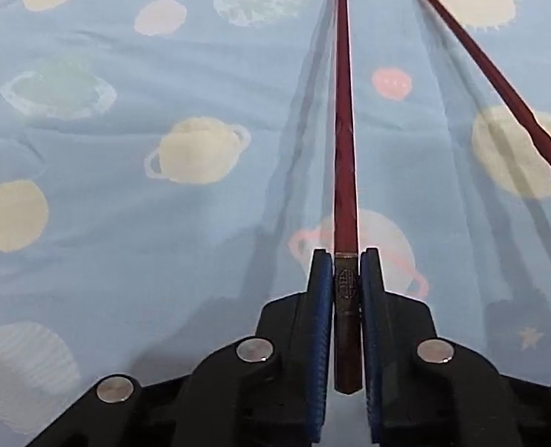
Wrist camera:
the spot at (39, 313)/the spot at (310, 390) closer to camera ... the spot at (310, 390)
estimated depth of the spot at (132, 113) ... 19.9 cm
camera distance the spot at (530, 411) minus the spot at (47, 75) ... -14.2 cm
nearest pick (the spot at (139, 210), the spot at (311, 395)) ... the spot at (311, 395)
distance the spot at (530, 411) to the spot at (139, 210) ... 15.6 cm
